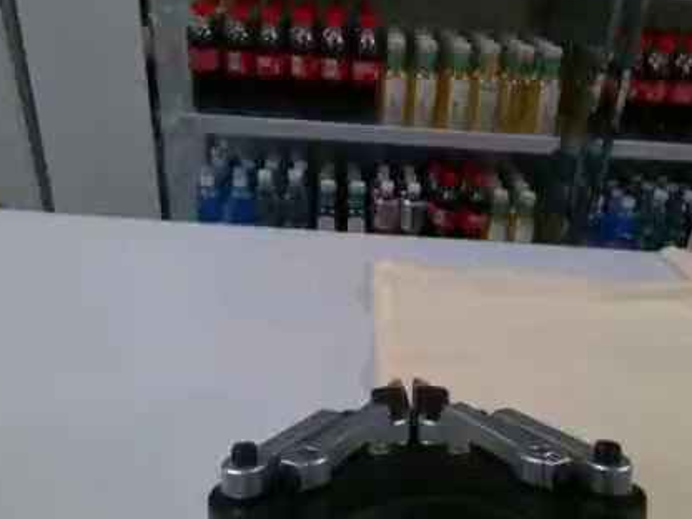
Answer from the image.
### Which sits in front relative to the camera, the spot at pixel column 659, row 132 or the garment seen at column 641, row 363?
The garment seen at column 641, row 363

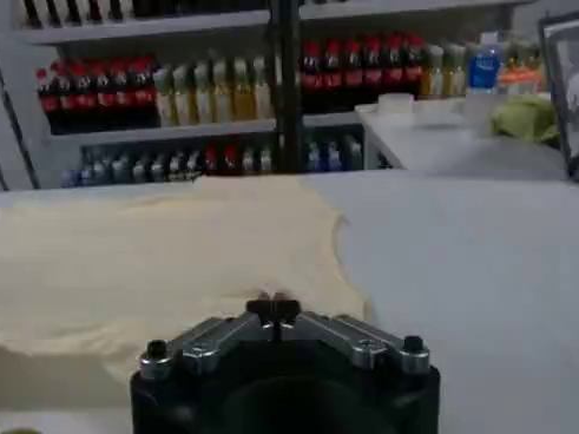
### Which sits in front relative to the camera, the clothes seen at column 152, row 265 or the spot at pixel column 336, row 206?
The clothes seen at column 152, row 265

